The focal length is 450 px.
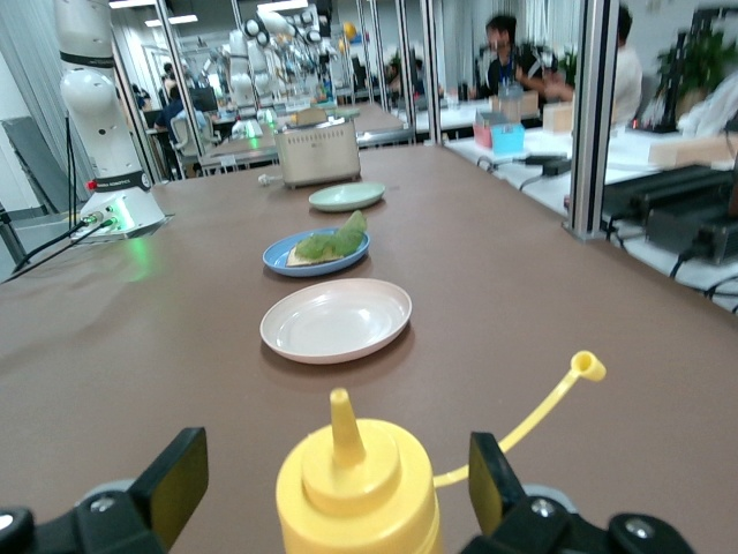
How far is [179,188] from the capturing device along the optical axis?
65.28 inches

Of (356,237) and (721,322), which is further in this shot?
(356,237)

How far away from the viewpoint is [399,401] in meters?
0.449

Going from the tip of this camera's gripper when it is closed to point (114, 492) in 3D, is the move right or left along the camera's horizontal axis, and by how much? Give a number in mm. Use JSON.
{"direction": "left", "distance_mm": 53}

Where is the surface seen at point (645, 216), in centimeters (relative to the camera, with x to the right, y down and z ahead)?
(46.5, -10.6, 75.2)

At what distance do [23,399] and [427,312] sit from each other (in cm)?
51.0

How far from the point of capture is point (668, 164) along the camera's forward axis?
111.2cm

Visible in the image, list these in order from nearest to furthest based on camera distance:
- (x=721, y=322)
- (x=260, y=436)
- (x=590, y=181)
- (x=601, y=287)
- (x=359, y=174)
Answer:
(x=260, y=436)
(x=721, y=322)
(x=601, y=287)
(x=590, y=181)
(x=359, y=174)

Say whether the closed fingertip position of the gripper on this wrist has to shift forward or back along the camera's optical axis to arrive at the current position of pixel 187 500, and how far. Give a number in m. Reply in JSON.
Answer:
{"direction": "back", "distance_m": 0.030}

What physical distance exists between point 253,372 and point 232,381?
2.6 centimetres

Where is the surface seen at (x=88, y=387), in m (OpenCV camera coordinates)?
(-0.347, 0.132, 0.541)

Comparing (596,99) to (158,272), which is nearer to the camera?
(596,99)

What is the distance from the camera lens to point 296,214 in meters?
1.131

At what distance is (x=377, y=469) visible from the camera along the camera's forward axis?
6.41 inches

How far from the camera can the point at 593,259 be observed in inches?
26.90

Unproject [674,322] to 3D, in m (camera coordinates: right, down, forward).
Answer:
(0.349, 0.050, 0.511)

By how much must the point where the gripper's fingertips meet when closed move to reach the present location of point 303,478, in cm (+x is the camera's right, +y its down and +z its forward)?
(-1.4, 1.5, 0.2)

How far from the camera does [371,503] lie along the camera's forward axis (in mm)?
155

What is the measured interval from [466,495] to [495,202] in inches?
30.65

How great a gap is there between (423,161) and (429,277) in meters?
0.943

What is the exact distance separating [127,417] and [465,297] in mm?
441

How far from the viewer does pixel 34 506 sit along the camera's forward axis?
0.385 meters

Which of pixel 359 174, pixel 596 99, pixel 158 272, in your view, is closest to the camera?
pixel 596 99

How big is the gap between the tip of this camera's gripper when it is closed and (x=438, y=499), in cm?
21.7

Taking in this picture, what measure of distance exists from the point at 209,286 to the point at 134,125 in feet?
4.259

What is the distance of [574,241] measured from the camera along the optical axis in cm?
75.1
